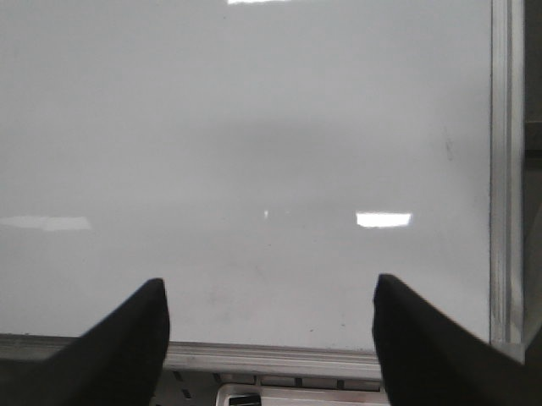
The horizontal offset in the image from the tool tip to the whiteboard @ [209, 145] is 1.7 in left.
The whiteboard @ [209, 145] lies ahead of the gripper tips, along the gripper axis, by 7.3 in.
